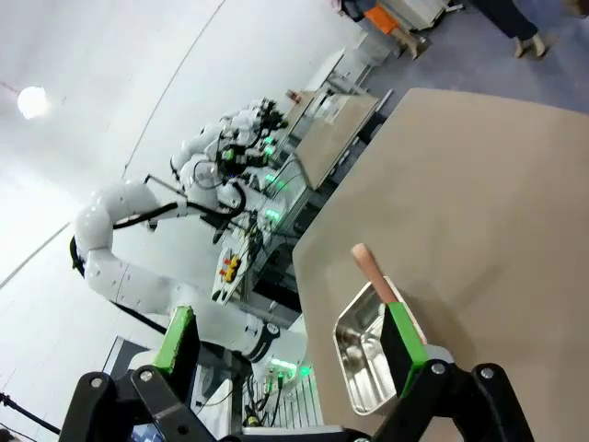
### Work out how far the spot at pixel 177,343 is from the camera's viewpoint. I need it in feet.
It's 0.4 ft away.

### Report the depth value at the spot at pixel 271,76. I need it in feet.
The spot at pixel 271,76 sits about 14.9 ft away.

### Say which is more distant from the camera: the spot at pixel 317,208 or the spot at pixel 70,207.
Looks like the spot at pixel 70,207.

### Compute the depth of the spot at pixel 265,24 in camera coordinates. I need it in feet.
Roughly 14.0 ft from the viewpoint.

### Are the camera and the spot at pixel 172,238 separated by more than 5 ft?
yes

### Estimate the camera's range to the spot at pixel 86,179. I need it in feet.
Around 14.0 ft.

### Distance from the spot at pixel 271,76 to the spot at pixel 86,179? I need it in feet.
About 10.3 ft, straight-line.

